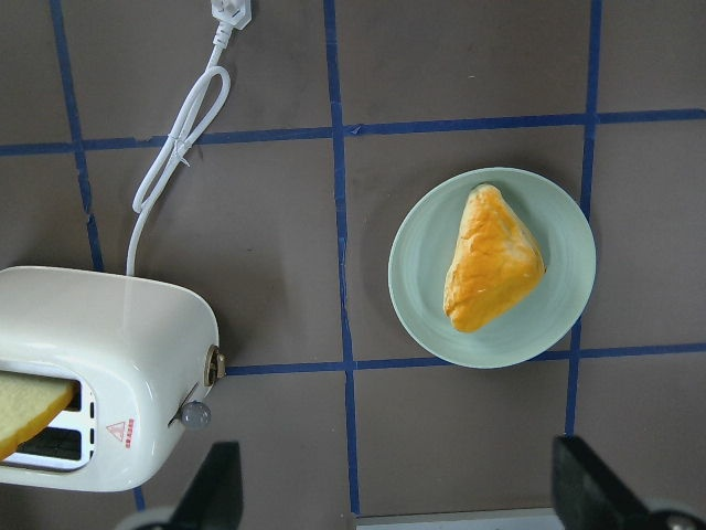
Align with the grey knob at x=194, y=419: left or right? Format: JSON
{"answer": "left"}
find the forward offset of the grey knob at x=194, y=419 from the fingertips along the gripper's pointing direction
Use cm. Format: JSON
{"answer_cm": 23.0}
